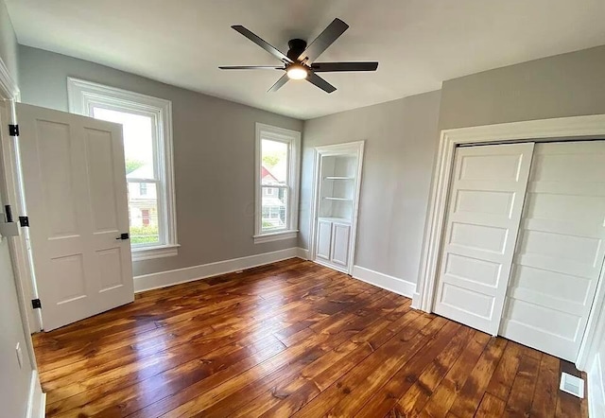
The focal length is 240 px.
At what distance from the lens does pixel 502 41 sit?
74.9 inches

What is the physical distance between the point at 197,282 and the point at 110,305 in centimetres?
102

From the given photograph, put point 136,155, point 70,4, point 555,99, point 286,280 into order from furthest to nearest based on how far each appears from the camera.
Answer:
point 286,280 → point 136,155 → point 555,99 → point 70,4

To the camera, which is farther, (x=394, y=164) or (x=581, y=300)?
(x=394, y=164)

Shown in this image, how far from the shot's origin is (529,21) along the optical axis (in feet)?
5.46

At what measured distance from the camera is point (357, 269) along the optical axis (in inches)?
153

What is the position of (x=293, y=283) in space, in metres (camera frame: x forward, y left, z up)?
(3.57, 0.13, -1.09)

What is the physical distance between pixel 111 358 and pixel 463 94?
4.02m

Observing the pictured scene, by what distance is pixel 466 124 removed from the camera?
8.24ft

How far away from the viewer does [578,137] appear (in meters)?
2.03

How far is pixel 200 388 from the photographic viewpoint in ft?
5.60

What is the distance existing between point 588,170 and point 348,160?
287cm

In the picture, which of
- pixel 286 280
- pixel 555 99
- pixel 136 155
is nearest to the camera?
pixel 555 99

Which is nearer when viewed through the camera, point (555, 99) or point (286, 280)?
point (555, 99)

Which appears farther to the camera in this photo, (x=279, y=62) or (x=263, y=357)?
(x=279, y=62)

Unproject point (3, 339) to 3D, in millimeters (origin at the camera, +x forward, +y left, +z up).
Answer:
(1143, 1402, -613)

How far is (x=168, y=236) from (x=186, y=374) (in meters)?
1.95

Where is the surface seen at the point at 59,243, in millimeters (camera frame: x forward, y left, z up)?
(2270, 2266, -321)

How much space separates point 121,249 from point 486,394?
3.58m

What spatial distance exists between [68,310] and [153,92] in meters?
2.52

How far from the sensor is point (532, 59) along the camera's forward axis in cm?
212

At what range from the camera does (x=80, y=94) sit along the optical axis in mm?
2539

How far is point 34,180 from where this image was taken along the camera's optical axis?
6.91ft
